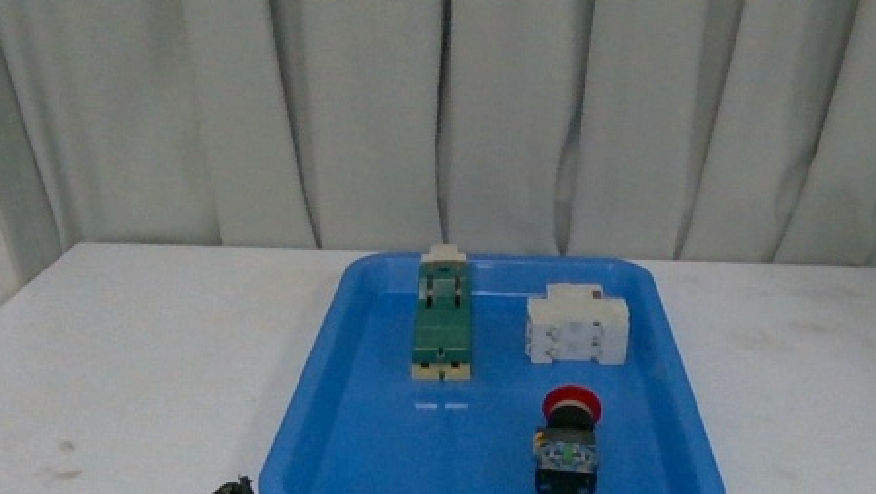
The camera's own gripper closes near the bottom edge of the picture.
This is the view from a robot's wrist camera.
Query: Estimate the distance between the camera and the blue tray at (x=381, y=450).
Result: It's roughly 50.3 centimeters from the lens.
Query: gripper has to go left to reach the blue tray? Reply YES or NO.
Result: YES
